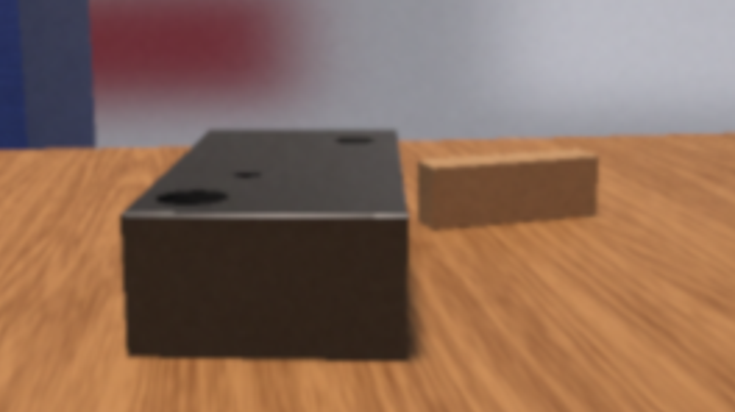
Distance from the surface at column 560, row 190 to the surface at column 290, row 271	0.26 m
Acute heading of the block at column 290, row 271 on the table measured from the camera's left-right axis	90 degrees
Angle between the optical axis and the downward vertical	77 degrees
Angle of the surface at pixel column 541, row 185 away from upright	0 degrees
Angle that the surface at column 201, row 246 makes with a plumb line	0 degrees
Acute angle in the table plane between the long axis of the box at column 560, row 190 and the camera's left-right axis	20 degrees
